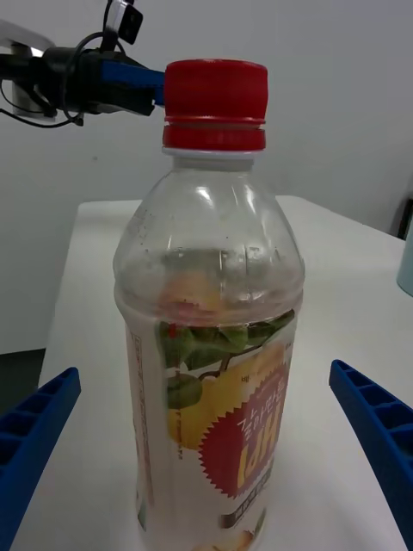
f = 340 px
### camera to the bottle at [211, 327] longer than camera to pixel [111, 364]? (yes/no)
No

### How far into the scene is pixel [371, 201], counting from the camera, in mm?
Approx. 1704 mm

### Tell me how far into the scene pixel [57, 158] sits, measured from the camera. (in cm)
Approx. 120.9 cm

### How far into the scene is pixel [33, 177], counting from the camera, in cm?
Approx. 121.7 cm

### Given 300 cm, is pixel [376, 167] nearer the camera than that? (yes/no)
Yes

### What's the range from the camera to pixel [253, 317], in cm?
Approx. 9.9 cm

